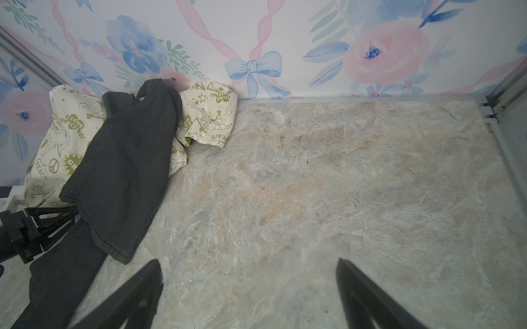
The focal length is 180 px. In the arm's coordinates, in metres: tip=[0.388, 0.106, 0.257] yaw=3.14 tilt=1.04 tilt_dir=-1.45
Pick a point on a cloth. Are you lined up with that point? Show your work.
Cloth: pixel (211, 102)
Where the gripper would land if lowered vertically: (280, 281)
Error right in the picture: about -0.137 m
Error up in the picture: about 0.371 m
Picture right, in the arm's axes = (cos(yaw), sin(yaw)) = (cos(3.14), sin(3.14)) = (-1.000, 0.002)
Picture up, in the arm's axes = (-sin(yaw), cos(yaw)) = (-0.002, -1.000)
Move = error right * picture right + error up * picture up = -0.137 * (-1.000, 0.002) + 0.371 * (-0.002, -1.000) = (0.136, -0.371) m
Target = tip + move = (0.388, 0.106) + (0.136, -0.371) = (0.524, -0.265) m
Distance to move = sqrt(0.136^2 + (-0.371)^2) = 0.395 m
Lined up (within 0.02 m)? 0.395 >= 0.02, so no
